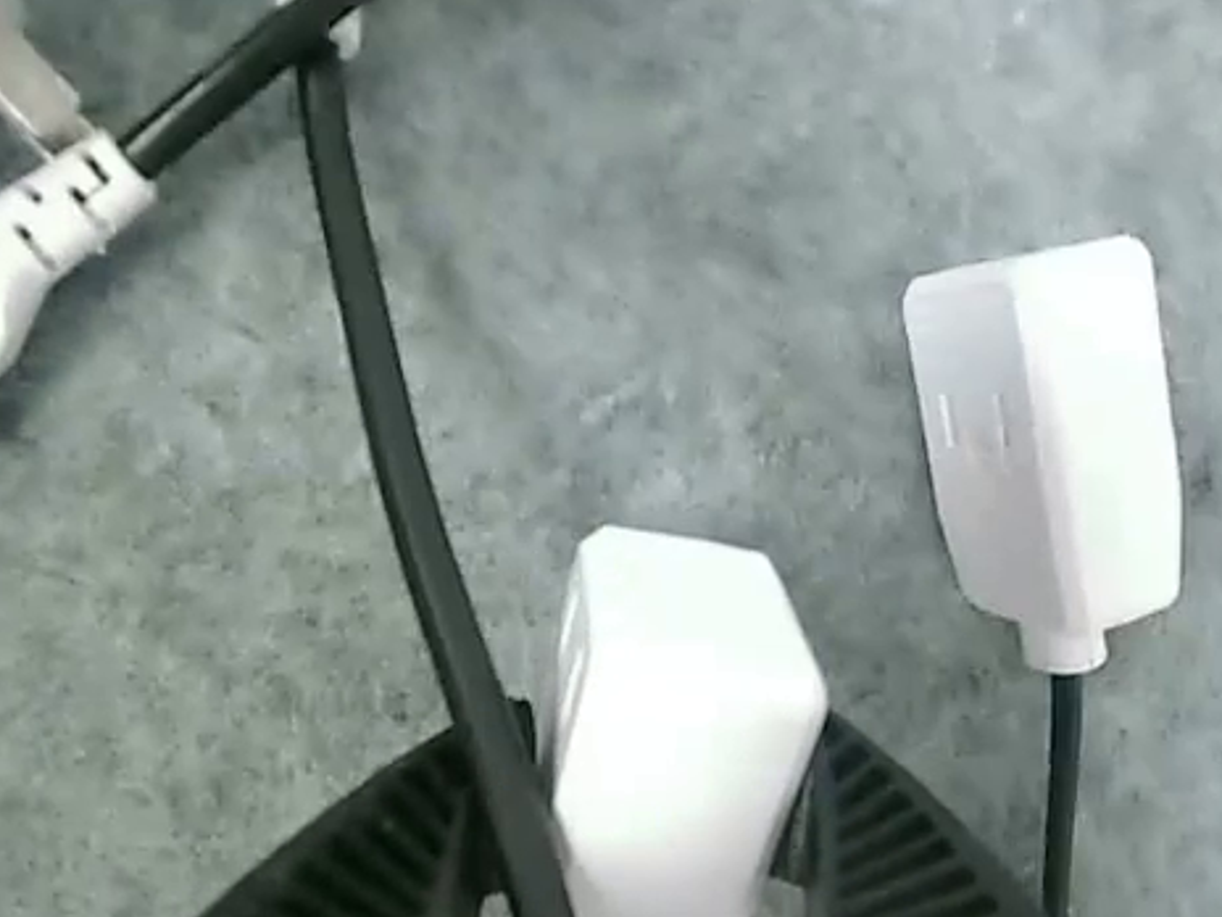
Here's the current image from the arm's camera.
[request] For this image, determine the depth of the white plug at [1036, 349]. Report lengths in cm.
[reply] 14.5 centimeters
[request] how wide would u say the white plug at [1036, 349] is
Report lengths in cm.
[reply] 3.2 centimeters
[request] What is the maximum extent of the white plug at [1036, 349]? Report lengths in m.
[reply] 0.056 meters
